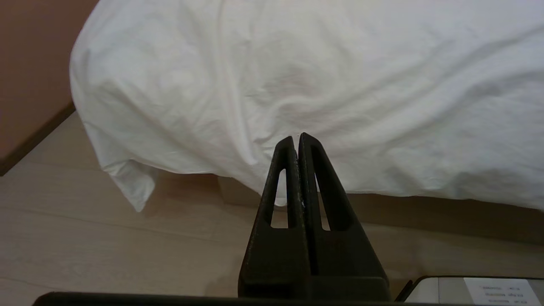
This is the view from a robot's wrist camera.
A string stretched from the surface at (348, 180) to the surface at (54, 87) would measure 1338mm.
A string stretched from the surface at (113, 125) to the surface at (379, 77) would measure 457mm.
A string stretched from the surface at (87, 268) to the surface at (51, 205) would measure 310mm.
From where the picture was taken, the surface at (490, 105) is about 369mm away.
